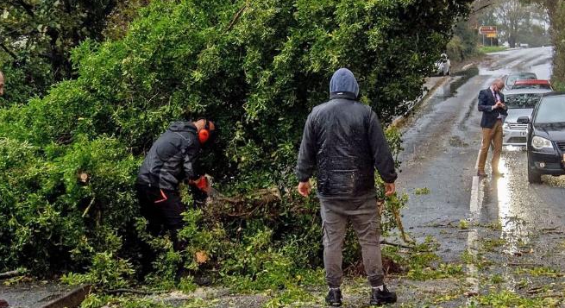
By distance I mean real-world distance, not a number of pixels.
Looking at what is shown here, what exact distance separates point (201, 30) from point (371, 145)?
3066mm

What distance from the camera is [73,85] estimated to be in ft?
29.3

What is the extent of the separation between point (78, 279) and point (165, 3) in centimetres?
377

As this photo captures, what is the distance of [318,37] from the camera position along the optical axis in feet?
26.5

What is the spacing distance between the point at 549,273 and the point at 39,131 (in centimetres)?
567

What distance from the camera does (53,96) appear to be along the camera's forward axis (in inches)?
348

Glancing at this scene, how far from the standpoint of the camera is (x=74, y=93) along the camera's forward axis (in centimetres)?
873

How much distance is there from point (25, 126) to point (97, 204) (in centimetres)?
185

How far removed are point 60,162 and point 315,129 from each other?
2765 millimetres

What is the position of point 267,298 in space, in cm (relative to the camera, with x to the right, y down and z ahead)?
(-13, 128, 682)

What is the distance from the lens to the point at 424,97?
39.9 metres

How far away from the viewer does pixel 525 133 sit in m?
20.9

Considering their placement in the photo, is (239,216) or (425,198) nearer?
(239,216)

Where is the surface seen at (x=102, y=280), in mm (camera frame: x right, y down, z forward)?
(-1722, 1211, 7305)

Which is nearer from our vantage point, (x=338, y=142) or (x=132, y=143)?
(x=338, y=142)

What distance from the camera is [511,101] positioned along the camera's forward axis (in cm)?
2275

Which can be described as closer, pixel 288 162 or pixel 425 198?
pixel 288 162

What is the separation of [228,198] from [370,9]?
2442mm

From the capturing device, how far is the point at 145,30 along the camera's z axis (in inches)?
347

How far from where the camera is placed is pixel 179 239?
7.70 metres

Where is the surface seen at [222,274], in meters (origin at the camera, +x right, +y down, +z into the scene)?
(-0.59, 1.19, 7.55)

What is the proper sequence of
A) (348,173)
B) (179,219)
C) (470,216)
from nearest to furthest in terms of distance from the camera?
1. (348,173)
2. (179,219)
3. (470,216)

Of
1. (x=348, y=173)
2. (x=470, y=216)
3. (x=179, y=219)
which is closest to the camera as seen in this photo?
(x=348, y=173)
